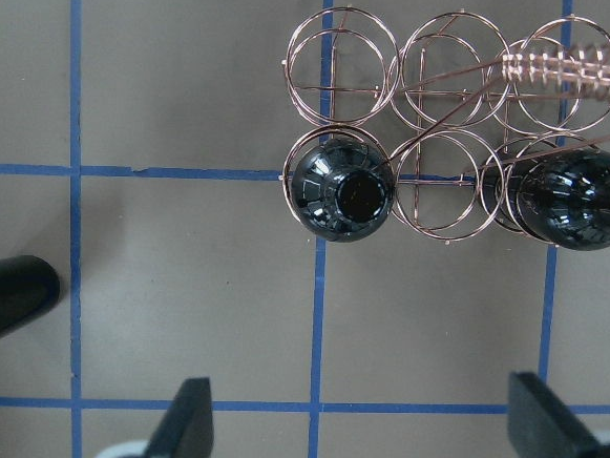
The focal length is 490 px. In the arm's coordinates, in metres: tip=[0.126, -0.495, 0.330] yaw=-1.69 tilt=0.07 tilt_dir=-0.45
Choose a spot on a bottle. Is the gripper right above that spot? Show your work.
Bottle: at (342, 185)
Where the gripper would land: (327, 253)
Gap right in the picture ≈ 0.001 m
Gap up in the picture ≈ 0.067 m
Picture right, in the arm's axes = (cos(yaw), sin(yaw)) = (cos(-1.69), sin(-1.69)) = (-0.119, -0.993)
Picture up, in the arm's axes = (-sin(yaw), cos(yaw)) = (0.993, -0.119)
Move = gap right * picture right + gap up * picture up = 0.001 * (-0.119, -0.993) + 0.067 * (0.993, -0.119) = (0.066, -0.009) m
Goal = tip + move = (0.126, -0.495) + (0.066, -0.009) = (0.192, -0.504) m
Length of the move = sqrt(0.066^2 + (-0.009)^2) = 0.067 m
Lined up (within 0.02 m)? 0.067 >= 0.02, so no
